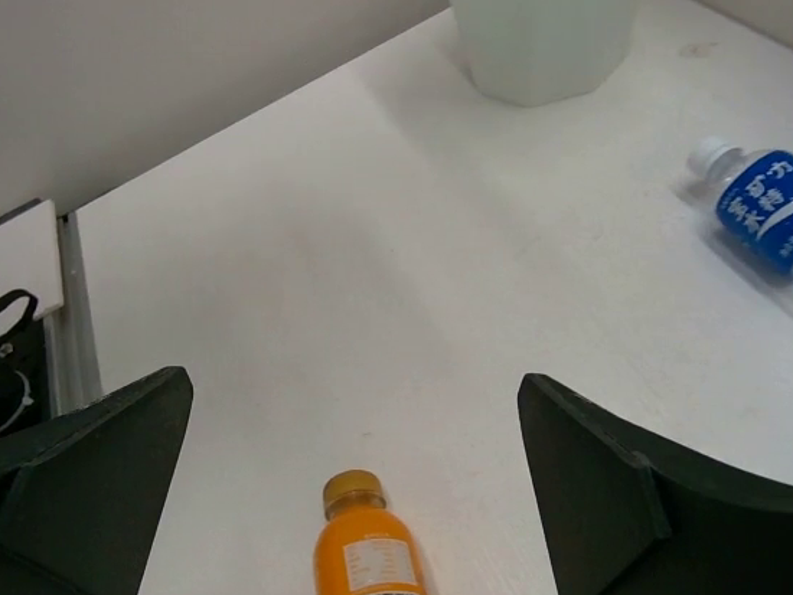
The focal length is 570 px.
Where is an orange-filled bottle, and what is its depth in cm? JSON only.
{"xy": [374, 592], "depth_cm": 29.4}
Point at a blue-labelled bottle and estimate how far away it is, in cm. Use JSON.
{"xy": [773, 209], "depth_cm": 36.4}
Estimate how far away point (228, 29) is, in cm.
65.0
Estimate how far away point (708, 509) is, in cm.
6.5
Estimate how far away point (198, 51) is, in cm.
65.3
